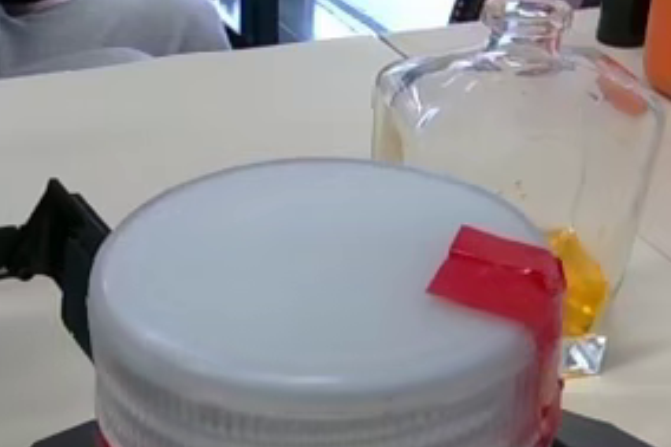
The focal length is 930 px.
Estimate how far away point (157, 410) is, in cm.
6.7
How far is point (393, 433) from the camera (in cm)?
6.2
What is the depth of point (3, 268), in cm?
23.1
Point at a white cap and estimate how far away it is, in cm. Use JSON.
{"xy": [287, 384], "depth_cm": 6.2}
